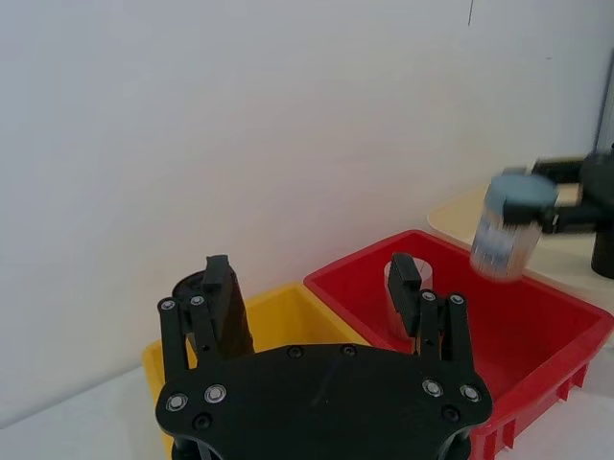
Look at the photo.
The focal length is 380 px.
Prompt: Pick the farther one: pixel [437, 302] or pixel [76, 146]. Tell me briefly.
Response: Probably pixel [76, 146].

Prompt: Pixel [586, 66] nearer to the lens than pixel [433, 227]? Yes or no?
Response: No

Prompt: Pixel [32, 367] — depth in inches? Tell me briefly.
Response: Depth: 14.8 inches.

Prompt: In this picture, how far from the camera is pixel [95, 437] in inches? Tell me briefly.
Response: Close to 13.8 inches.

Prompt: Range to pixel [470, 410] in inches? Tell me briefly.
Response: I'd say 3.9 inches.

